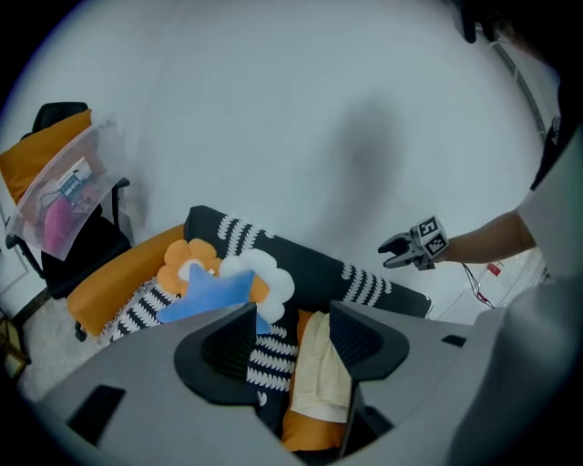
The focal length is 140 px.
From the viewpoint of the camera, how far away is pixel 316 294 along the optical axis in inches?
24.08

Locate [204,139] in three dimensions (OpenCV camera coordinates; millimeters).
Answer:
(-411, -442, 508)

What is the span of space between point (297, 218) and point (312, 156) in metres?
0.27

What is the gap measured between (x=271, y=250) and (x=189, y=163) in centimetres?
61.3

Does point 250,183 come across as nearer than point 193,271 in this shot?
No

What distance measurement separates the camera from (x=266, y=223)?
0.62 m

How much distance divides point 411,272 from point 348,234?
464 millimetres

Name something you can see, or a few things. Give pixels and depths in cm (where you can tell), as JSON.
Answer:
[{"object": "office chair", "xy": [86, 245]}, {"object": "black sofa", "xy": [310, 265], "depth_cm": 60.3}]

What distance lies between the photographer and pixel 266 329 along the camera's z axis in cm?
42.1

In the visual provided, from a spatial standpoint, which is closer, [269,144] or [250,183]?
[269,144]

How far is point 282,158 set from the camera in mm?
510

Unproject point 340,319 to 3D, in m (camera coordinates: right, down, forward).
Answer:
(0.031, 0.056, 0.079)

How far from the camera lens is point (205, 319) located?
63 millimetres

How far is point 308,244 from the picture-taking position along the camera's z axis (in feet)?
2.08

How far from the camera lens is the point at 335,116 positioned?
418 mm

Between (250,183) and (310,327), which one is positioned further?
(250,183)

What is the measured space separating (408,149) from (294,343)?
916 mm

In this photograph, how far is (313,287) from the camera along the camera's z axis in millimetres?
606
